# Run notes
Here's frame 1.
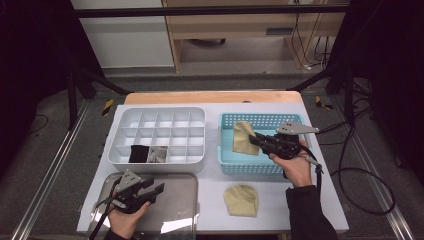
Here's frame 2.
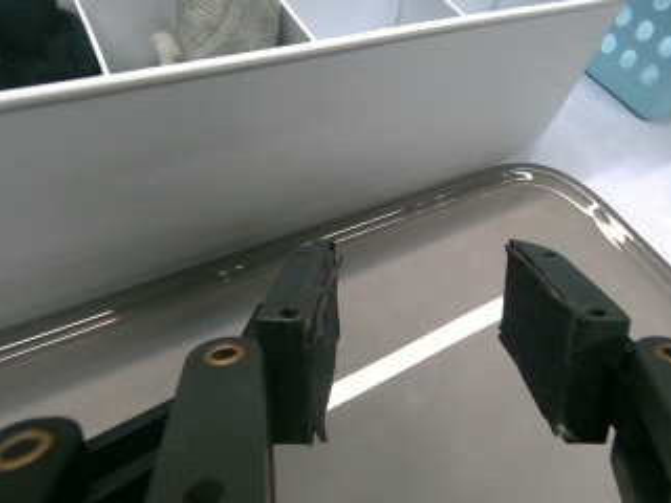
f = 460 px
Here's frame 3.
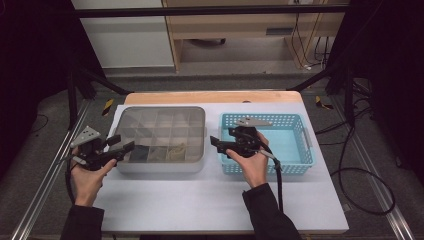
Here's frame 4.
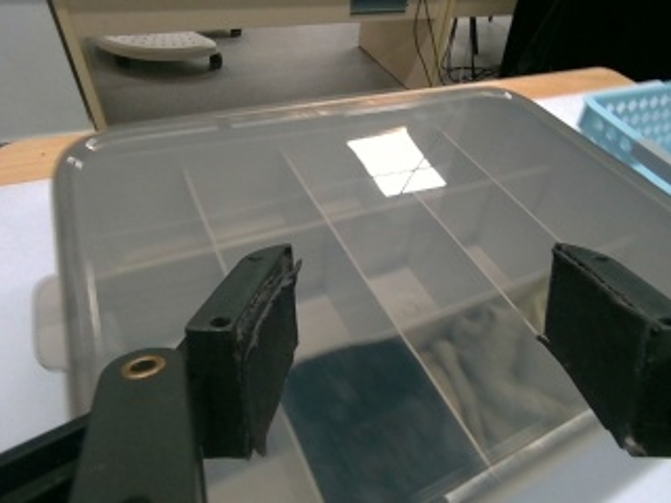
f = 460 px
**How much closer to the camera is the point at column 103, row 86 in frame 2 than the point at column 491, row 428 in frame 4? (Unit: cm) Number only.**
8.5

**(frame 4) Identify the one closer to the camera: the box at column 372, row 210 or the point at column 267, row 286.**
point at column 267, row 286

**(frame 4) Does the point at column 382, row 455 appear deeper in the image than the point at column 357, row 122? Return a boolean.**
false

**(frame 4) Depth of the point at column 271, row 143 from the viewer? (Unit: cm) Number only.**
29.8

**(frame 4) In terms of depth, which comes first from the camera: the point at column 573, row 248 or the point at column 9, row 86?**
point at column 573, row 248

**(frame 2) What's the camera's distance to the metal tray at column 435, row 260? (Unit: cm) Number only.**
16.7

